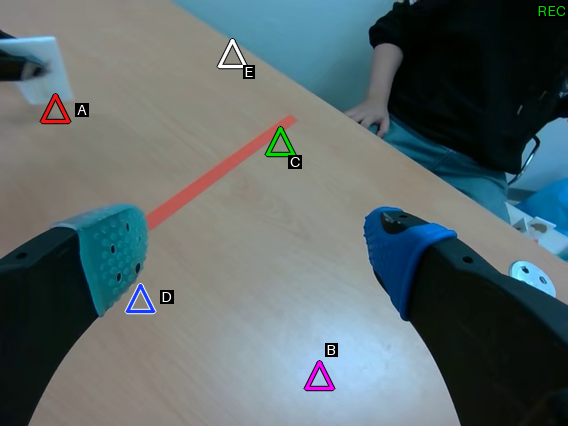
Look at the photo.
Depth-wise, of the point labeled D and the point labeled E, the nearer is the point labeled D.
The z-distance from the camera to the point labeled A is 0.485 metres.
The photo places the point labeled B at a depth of 0.372 metres.
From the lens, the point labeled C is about 0.568 metres away.
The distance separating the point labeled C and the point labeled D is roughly 0.321 metres.
